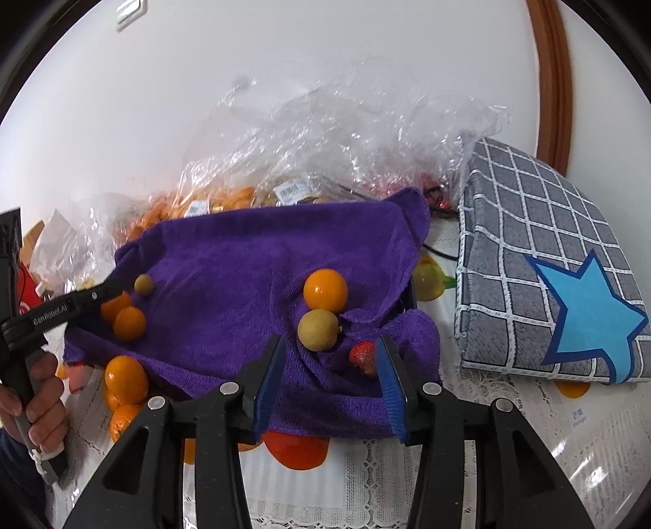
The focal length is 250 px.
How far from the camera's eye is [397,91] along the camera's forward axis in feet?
0.658

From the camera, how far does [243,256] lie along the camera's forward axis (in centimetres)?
26.2

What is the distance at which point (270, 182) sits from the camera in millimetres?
318

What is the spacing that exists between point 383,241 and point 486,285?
0.349 feet

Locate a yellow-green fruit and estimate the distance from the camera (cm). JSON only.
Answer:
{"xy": [318, 330], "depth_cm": 15.4}

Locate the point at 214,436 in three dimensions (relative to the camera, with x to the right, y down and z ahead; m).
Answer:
(-0.032, 0.044, 0.054)

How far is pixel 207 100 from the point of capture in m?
0.324

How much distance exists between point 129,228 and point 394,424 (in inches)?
18.33

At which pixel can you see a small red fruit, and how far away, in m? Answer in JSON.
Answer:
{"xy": [363, 356], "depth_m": 0.139}

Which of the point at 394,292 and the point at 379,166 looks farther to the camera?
the point at 379,166

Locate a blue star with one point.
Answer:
(591,311)

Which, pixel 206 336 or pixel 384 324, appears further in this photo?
pixel 206 336

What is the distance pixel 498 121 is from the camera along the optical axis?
0.231 m

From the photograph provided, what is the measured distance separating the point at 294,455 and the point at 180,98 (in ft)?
1.782

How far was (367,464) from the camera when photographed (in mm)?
108

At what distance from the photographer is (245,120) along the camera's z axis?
12.50 inches

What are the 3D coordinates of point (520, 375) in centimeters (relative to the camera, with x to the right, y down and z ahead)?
(13.3, 6.9, 12.7)

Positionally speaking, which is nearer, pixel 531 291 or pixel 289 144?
pixel 531 291

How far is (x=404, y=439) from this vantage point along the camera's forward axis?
64mm

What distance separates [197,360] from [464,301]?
205mm
